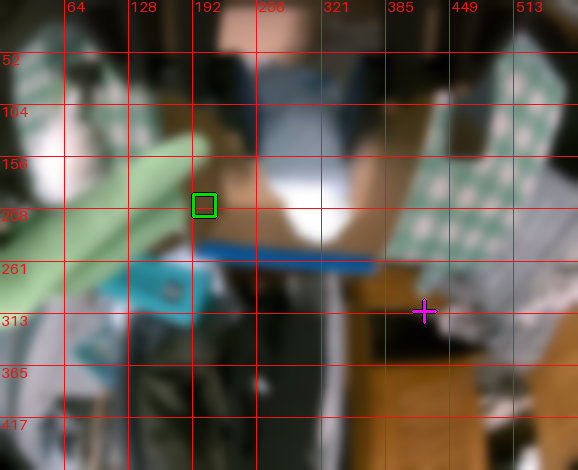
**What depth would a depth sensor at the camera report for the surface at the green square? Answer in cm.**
Approximately 29.7 cm

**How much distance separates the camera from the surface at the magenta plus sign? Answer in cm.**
Approximately 79.0 cm

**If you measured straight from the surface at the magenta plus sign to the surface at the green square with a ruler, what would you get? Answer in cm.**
Approximately 85.3 cm

